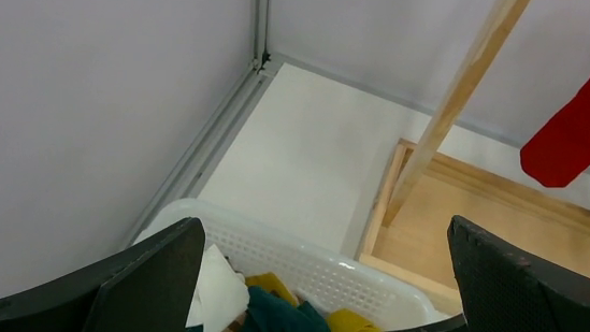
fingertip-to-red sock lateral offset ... Right by 28.4 cm.
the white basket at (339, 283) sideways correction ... Right by 2.2 cm.
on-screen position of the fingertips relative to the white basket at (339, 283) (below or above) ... Above.
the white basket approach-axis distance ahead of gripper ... 14.7 cm.
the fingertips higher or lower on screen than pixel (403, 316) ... Higher.
